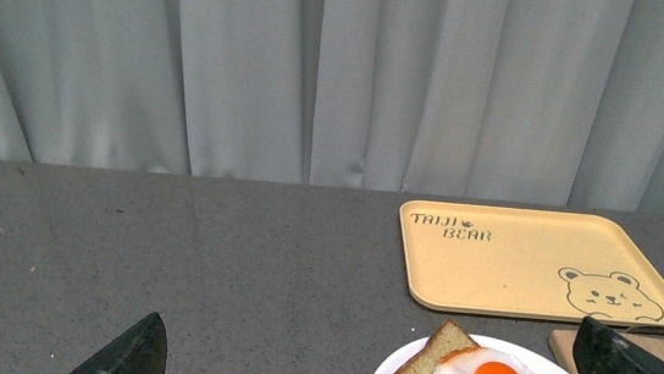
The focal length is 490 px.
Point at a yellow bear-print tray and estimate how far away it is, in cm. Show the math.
Location: (481, 259)
Edge pixels: (405, 253), (659, 273)
Size in pixels = √((659 - 405)² + (273 - 253)²) = 255 px
Physical size ≈ 31.6 cm
Depth = focal length × physical size / size in pixels = 490 × 31.6 / 255 = 60.7 cm
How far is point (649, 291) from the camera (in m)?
0.581
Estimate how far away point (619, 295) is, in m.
0.570
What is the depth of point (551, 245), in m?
0.659
